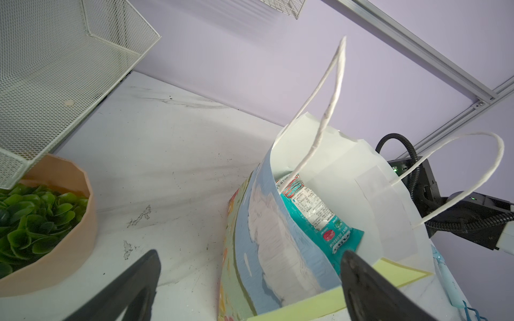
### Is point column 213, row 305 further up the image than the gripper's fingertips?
no

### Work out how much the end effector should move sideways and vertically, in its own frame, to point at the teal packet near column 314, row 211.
94 mm to the right and 104 mm down

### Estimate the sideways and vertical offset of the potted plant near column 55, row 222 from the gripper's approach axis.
225 mm to the left and 66 mm down

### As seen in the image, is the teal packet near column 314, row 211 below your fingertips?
no

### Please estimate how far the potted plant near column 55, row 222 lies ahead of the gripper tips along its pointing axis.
around 89 mm

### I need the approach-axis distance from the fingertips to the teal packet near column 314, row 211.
around 149 mm

